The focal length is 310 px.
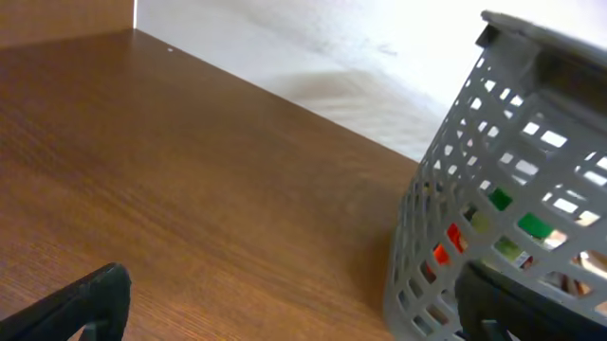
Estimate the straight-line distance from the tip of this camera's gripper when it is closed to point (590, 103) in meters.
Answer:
0.161

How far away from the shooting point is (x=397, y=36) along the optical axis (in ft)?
1.779

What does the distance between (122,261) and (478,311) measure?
0.942ft

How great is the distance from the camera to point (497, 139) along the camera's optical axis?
206 millimetres

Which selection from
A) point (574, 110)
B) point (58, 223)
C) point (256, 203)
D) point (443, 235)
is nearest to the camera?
point (574, 110)

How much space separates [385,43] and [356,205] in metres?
0.305

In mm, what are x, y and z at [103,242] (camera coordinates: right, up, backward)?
(-185, -66, -281)

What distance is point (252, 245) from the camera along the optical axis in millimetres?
337

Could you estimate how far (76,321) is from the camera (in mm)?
66

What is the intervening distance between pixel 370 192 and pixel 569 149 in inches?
13.51

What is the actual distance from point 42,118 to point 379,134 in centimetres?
54.7

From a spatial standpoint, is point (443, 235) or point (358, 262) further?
point (358, 262)

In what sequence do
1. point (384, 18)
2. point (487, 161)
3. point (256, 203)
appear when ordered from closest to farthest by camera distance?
point (487, 161)
point (256, 203)
point (384, 18)

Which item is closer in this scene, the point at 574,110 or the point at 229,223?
the point at 574,110

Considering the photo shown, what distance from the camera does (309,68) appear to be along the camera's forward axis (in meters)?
0.615

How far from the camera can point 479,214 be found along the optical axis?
212 mm

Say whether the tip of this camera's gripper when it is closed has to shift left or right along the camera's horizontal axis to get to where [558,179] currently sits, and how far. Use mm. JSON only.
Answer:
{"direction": "right", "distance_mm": 138}

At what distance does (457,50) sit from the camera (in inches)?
20.72

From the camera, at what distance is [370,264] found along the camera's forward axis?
1.236ft

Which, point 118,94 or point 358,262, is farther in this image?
point 118,94

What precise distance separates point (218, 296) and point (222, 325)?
0.027 metres

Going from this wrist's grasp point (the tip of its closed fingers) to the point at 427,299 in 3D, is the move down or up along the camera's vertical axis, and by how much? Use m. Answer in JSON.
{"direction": "down", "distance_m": 0.076}

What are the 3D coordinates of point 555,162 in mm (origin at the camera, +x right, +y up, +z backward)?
(135, 5, -164)

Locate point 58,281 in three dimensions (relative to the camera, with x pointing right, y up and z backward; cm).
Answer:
(-19.7, -8.8, -24.4)

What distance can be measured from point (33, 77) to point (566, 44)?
0.581m

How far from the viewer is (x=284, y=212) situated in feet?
1.291

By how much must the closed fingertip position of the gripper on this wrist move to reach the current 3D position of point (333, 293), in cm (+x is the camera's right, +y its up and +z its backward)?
(3.2, -9.6, -23.1)
